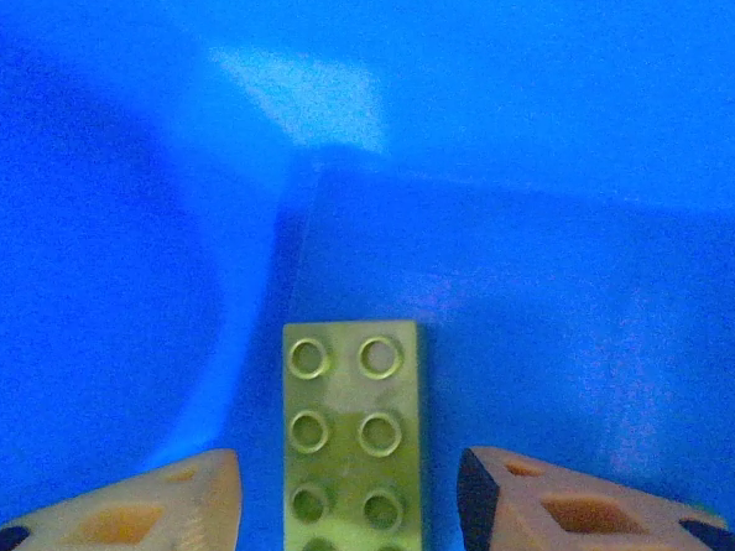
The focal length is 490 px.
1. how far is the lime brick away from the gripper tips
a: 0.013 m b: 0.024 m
a
